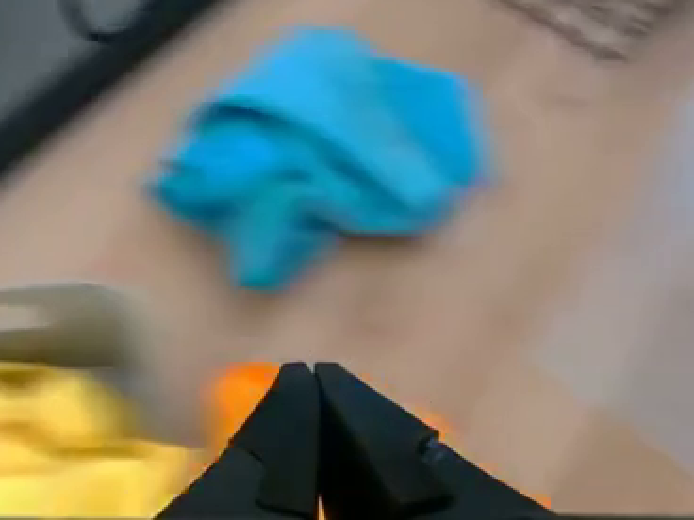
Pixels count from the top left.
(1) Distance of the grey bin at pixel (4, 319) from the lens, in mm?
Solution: 203 millimetres
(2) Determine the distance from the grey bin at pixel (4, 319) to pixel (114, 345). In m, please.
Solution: 0.040 metres
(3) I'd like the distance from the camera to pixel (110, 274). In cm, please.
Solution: 29.2 centimetres
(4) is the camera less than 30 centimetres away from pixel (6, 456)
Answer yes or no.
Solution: yes
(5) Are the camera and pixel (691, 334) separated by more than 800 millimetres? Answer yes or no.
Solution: no
